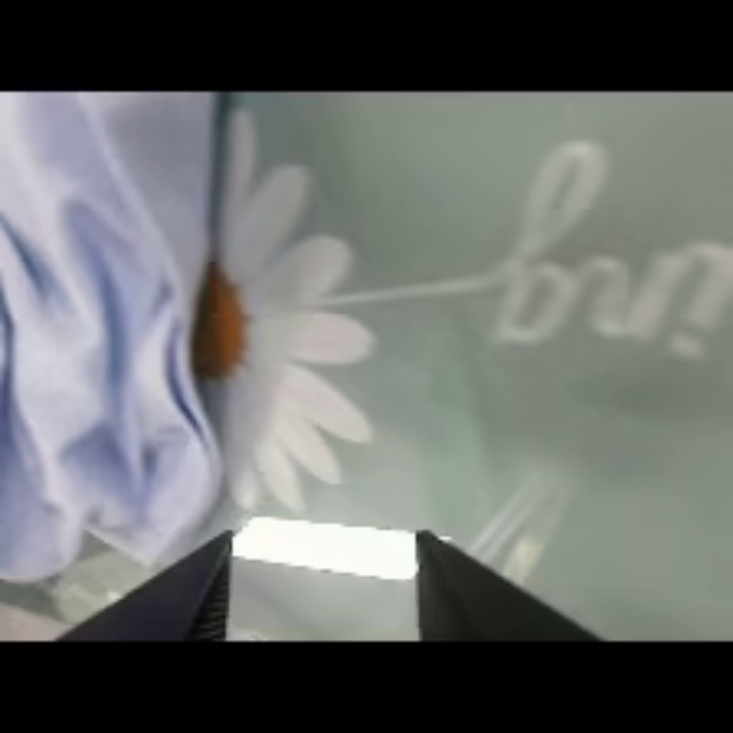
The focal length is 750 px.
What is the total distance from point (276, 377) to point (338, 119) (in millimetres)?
72

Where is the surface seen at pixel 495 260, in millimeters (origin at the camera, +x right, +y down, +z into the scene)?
(39, -32, 163)

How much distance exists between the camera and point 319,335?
0.198m

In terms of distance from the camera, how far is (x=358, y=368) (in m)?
0.195

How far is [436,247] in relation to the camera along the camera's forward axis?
0.170m

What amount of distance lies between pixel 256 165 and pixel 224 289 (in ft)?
0.123

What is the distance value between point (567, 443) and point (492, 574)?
3.4 centimetres

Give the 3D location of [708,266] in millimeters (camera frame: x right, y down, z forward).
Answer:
(71, -26, 138)

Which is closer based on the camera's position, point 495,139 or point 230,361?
point 495,139

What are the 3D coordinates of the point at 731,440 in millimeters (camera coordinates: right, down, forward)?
(80, 6, 146)

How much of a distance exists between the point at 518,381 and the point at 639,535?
0.042 meters

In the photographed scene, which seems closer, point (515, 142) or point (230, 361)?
point (515, 142)

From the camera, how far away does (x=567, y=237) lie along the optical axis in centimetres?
15.2

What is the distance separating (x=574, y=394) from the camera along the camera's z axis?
0.531 feet

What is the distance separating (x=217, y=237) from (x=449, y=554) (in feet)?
0.344

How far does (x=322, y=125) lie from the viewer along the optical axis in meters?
0.177

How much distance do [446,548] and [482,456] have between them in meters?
0.024

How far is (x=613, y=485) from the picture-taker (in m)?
0.164

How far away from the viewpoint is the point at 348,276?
0.186 metres

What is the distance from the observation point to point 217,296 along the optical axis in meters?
0.215

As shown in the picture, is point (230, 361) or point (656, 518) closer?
point (656, 518)
